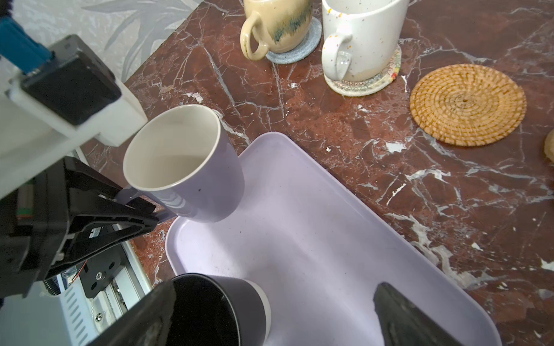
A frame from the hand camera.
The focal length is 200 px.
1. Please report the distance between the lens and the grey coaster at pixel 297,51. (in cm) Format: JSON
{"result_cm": 34.4}
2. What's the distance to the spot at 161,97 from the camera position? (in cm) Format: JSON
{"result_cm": 41.1}
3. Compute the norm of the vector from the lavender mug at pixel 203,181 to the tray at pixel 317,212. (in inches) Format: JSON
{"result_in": 5.6}
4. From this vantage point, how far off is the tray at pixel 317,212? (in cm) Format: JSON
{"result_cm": 24.6}
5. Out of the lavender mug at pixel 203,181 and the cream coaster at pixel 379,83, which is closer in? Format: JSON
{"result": "lavender mug"}
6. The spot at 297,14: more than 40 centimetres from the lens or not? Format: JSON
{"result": false}
